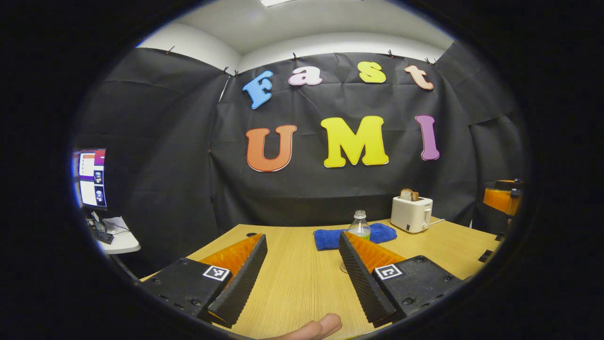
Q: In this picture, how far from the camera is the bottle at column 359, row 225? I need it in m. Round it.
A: Its depth is about 0.28 m.
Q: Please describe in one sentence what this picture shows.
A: A fisheye view shows a black gripper with orange inserts above a wooden table holding a blue cloth, a clear container and a white appliance, with colourful letters on a black curtain behind.
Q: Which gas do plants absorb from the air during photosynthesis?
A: Carbon dioxide
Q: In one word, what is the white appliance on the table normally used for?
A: Toasting
